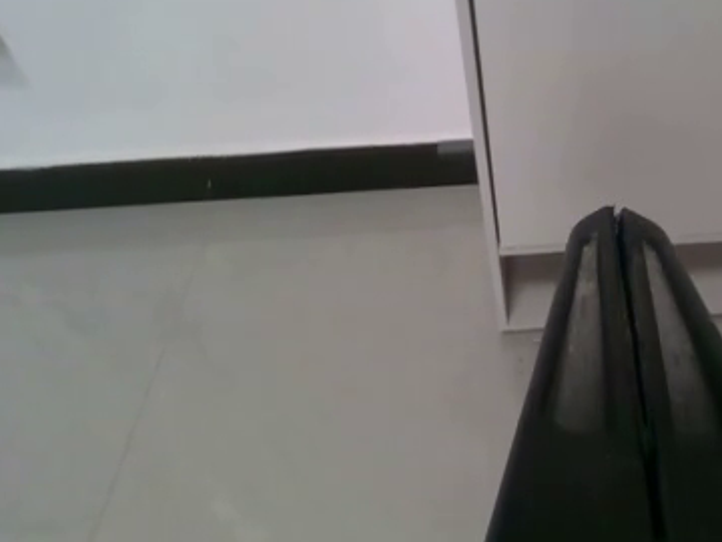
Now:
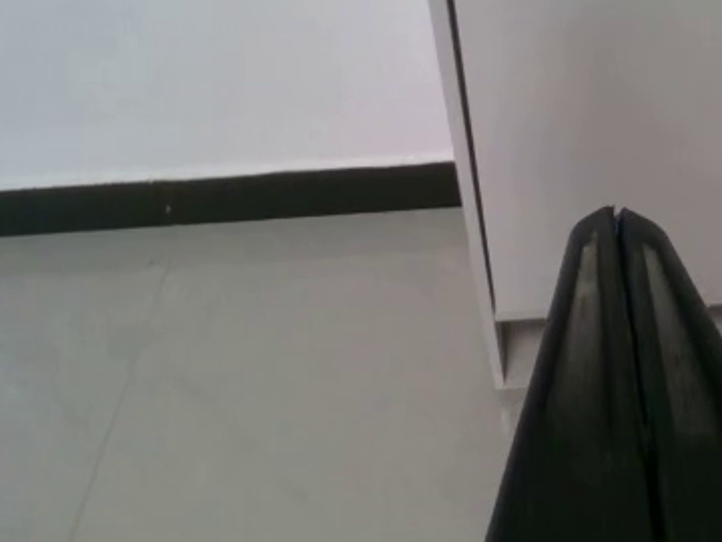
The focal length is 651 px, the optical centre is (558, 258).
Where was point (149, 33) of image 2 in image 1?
[203, 22]
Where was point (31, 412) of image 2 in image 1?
[89, 355]
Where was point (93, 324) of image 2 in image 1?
[142, 282]
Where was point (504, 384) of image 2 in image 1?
[507, 324]
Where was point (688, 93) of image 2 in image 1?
[656, 41]
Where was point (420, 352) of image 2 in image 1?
[433, 303]
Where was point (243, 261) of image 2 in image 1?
[275, 230]
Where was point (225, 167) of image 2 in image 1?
[261, 145]
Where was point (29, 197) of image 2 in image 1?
[87, 173]
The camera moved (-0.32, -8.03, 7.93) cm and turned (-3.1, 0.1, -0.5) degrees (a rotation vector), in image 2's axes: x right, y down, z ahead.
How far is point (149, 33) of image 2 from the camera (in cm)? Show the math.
Same point in image 1: (203, 22)
Lens distortion: small
With the camera's turn undone = (203, 22) rotated by (3.1, -0.1, 0.5) degrees = (196, -22)
Shift in y = -22 − 33 = -55 px
Pixels from centre = -22 − 258 = -280 px
Depth = (focal length × move down − pixels from centre × move ahead) / shift = (651 × (-8.03) − (-280) × 7.93) / (-55) = (-5227.53 − (-2220.4)) / (-55) = -3007.13 / (-55) = 54.7 cm
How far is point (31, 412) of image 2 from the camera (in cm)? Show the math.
Same point in image 1: (89, 355)
Lens distortion: too large to triangulate
Depth by eye ≈ 58.3 cm
